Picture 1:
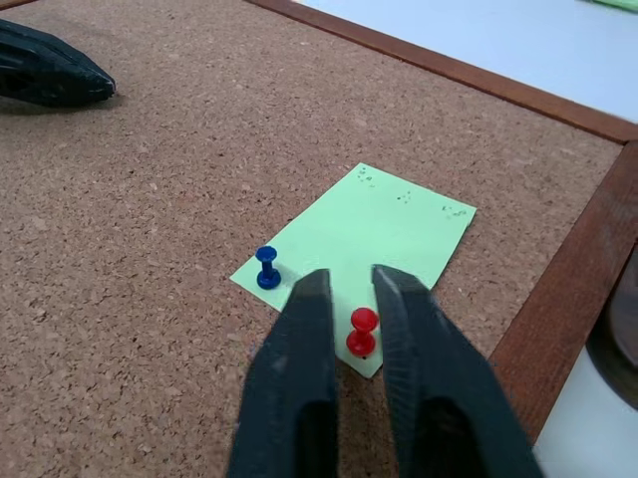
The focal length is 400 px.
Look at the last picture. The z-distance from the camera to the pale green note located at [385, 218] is 0.142 meters.
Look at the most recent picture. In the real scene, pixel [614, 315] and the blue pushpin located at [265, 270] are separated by 0.106 meters, point to point.
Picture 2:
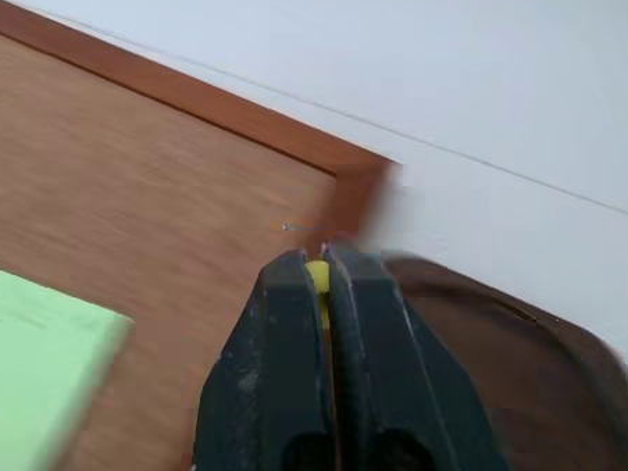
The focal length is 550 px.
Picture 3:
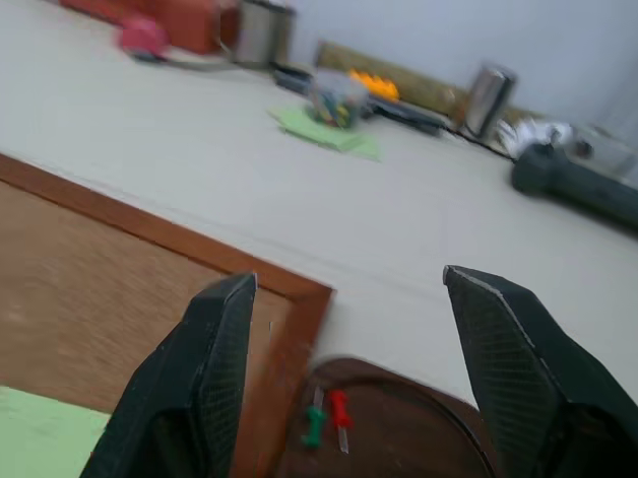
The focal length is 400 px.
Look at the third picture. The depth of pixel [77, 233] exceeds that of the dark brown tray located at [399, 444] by 0.037 meters.
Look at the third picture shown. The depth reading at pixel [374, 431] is 0.159 meters.
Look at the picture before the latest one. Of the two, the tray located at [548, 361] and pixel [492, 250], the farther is pixel [492, 250].
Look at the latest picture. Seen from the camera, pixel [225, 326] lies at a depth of 0.075 meters.
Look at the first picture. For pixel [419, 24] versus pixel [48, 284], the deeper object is pixel [419, 24].
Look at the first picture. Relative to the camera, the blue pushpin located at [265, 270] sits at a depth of 0.120 meters.
